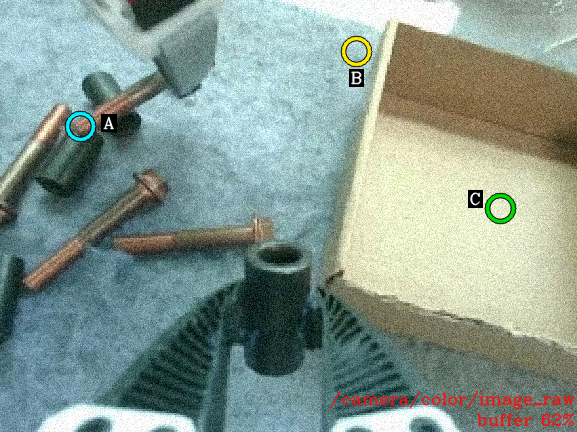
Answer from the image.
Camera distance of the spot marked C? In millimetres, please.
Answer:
233
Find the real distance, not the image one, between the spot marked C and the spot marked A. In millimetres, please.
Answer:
222
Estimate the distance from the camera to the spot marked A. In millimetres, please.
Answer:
185
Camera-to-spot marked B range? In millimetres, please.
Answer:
280
